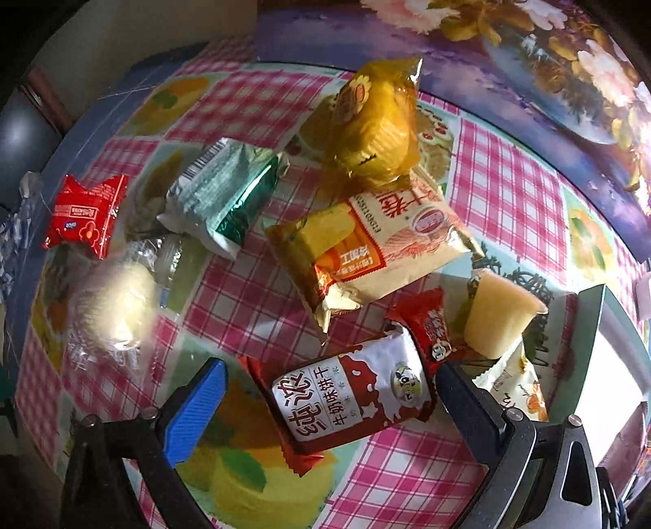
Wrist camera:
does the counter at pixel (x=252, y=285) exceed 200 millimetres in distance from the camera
no
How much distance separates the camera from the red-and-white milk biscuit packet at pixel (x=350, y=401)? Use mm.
96
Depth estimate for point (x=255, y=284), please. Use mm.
133
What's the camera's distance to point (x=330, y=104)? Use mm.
166
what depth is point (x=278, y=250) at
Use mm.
115
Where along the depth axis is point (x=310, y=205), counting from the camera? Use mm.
143
